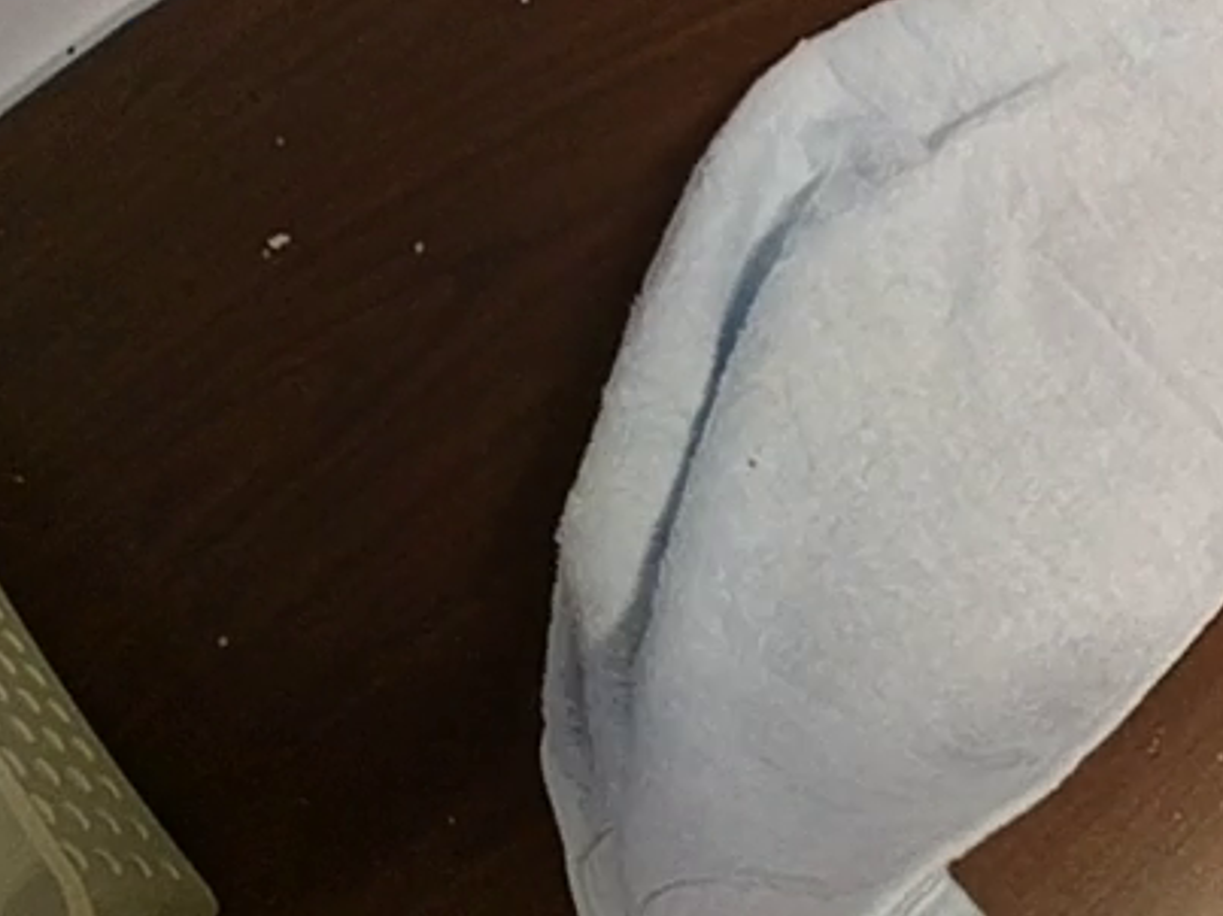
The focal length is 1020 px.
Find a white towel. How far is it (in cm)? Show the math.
Position in the image: (1045, 286)
Endpoints: (691, 185), (1201, 630)
Apparent size = √((1201 - 691)² + (630 - 185)²) = 677 px
Real size ≈ 20.7 cm
Depth = focal length · real size / apparent size = 1020 · 20.7 / 677 = 31.2 cm
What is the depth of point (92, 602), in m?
0.28
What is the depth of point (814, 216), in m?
0.31
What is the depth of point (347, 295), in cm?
32.2
